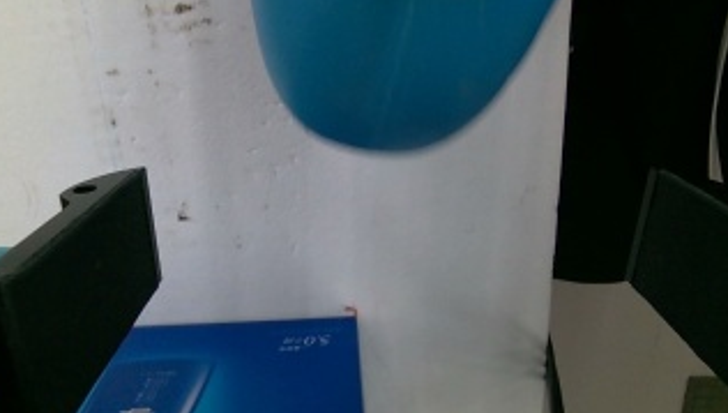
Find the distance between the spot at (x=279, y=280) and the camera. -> 35.5 centimetres
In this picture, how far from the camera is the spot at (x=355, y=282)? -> 35.9 centimetres
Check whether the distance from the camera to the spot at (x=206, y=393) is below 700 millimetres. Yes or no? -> Yes
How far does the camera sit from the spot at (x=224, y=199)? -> 33.4 centimetres
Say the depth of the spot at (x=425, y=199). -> 34.3 centimetres
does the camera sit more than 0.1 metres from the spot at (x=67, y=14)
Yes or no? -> Yes
